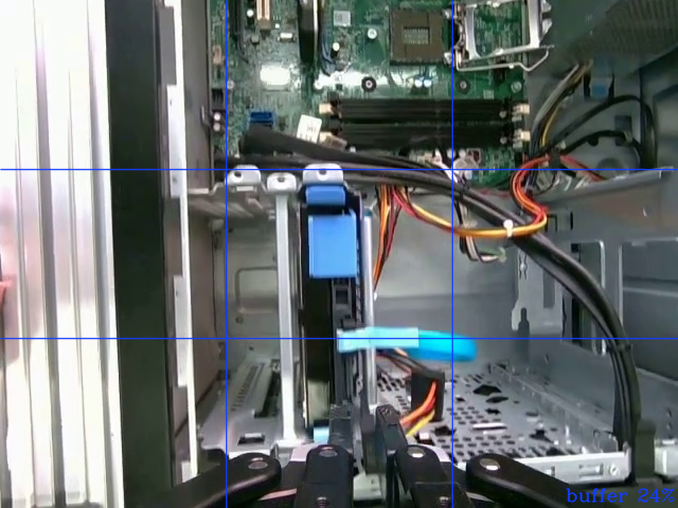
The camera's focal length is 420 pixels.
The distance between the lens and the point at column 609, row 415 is 25cm.
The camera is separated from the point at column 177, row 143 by 17cm.
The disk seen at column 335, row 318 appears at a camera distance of 19cm.
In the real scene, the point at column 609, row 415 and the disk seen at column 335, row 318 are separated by 18cm, point to point.
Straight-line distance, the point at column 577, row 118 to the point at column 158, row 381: 34cm.
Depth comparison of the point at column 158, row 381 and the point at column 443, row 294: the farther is the point at column 443, row 294.
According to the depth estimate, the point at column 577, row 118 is 32cm from the camera.
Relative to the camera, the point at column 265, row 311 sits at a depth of 33cm.
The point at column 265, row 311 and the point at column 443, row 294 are 15cm apart.
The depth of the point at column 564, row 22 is 29cm.
